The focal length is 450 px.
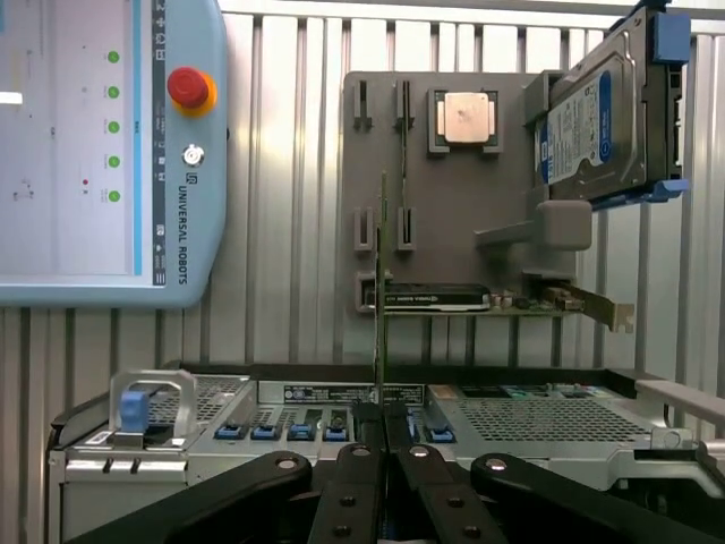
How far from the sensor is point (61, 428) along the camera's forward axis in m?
0.23

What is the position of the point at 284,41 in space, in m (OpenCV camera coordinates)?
(-0.069, -0.211, 0.397)

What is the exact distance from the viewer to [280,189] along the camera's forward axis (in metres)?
0.40

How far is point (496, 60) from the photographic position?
0.40 meters

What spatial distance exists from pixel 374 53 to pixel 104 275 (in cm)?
30.2

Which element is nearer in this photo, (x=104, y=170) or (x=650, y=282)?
(x=104, y=170)

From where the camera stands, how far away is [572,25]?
0.40 meters

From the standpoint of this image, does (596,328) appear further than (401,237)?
Yes

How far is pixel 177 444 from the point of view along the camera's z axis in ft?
0.80

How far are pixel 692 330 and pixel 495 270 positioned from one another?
199 mm

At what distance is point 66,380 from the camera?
1.301ft

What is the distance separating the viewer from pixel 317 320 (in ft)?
1.31

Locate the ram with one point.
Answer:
(380, 285)

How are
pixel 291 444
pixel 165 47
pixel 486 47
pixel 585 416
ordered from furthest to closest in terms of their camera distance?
pixel 486 47 → pixel 165 47 → pixel 585 416 → pixel 291 444

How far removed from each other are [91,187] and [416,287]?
0.28m

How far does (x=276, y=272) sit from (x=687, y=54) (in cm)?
32.2

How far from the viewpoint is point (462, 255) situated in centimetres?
39.4

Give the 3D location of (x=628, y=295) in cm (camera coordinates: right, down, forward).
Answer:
(24.7, 1.7, 40.9)
